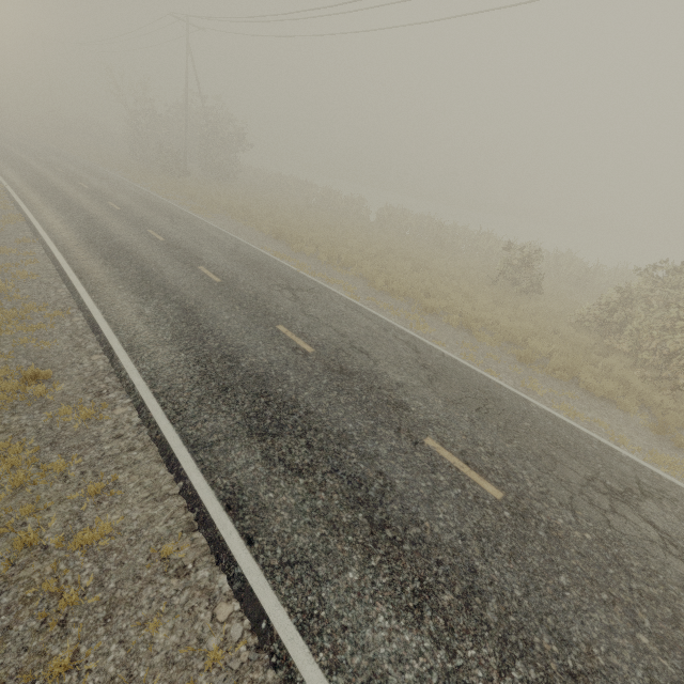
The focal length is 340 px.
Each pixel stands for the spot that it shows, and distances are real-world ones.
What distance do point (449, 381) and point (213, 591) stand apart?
20.9 feet

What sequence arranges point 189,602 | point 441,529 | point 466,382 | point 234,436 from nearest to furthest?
point 189,602 → point 441,529 → point 234,436 → point 466,382

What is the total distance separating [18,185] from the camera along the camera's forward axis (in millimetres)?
18938

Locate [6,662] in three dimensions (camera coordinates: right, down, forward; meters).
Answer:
(-3.18, 3.04, 3.25)

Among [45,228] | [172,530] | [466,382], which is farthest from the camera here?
[45,228]

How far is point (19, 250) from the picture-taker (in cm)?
1169

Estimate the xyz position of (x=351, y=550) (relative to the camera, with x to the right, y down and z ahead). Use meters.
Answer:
(0.12, 2.72, 4.45)

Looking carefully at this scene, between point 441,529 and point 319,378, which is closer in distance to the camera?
point 441,529

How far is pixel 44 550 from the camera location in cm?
409

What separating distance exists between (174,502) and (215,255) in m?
10.8

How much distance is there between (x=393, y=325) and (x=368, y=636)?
819cm

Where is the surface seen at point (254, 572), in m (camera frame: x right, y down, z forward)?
(-1.05, 2.76, 4.11)

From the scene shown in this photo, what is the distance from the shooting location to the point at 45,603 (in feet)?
12.0

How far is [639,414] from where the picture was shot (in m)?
8.79

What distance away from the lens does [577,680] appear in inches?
142

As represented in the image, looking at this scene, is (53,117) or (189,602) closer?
(189,602)

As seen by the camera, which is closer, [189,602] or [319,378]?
[189,602]

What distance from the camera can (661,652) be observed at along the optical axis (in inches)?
155

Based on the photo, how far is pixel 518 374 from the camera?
9.75 meters

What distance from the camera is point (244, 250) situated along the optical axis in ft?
49.5

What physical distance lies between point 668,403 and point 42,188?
1138 inches

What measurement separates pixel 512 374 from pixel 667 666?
6.56m
